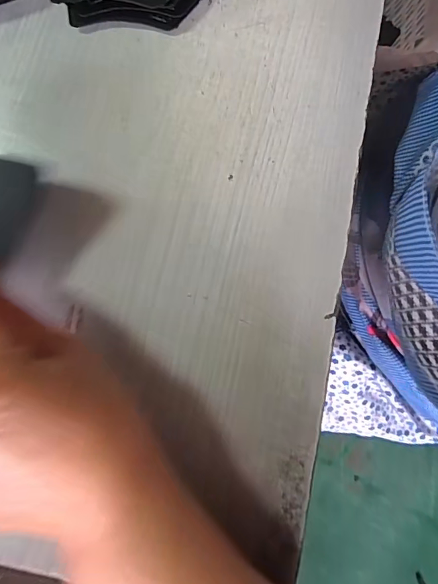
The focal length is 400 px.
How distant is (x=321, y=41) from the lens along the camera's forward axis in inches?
9.51

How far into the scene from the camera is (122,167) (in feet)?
0.816

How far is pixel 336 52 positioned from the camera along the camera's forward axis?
0.793ft

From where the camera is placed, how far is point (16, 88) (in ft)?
0.796

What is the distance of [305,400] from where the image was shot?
25.7 cm

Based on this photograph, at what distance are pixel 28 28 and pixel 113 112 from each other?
0.301ft

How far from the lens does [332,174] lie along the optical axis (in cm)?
24.7

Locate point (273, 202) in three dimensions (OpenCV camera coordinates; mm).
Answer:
(36, -62, 251)

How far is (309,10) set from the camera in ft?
0.789

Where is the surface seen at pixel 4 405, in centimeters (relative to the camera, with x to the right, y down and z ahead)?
(-8.0, 3.6, 17.1)

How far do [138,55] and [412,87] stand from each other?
0.298 m

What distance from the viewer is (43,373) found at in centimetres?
18.4

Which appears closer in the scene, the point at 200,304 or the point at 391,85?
the point at 200,304

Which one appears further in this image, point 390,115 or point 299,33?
point 390,115

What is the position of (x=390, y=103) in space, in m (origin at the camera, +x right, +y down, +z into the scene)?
(0.188, -0.206, 0.388)

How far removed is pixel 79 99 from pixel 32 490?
209 millimetres

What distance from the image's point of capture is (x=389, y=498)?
103.6cm

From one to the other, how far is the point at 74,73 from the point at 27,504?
9.14 inches

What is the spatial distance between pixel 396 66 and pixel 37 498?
1.583 feet

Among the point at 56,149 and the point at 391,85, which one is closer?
the point at 56,149

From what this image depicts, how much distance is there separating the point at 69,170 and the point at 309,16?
0.201 m
